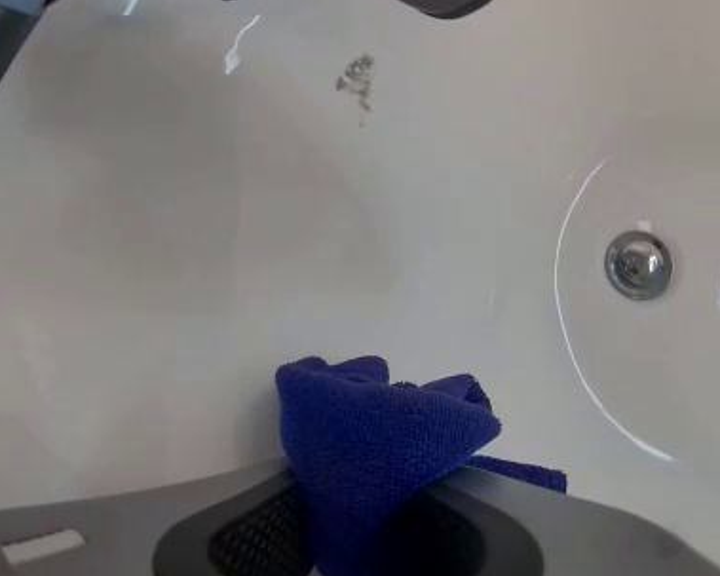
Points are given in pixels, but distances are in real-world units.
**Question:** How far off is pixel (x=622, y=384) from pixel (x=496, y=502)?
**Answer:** 26.0 centimeters

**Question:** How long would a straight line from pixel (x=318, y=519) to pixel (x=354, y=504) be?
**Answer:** 1.5 centimeters

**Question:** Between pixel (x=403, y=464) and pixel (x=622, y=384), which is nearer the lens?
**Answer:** Pixel (x=403, y=464)

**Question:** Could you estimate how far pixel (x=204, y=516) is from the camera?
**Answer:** 5.2 centimeters

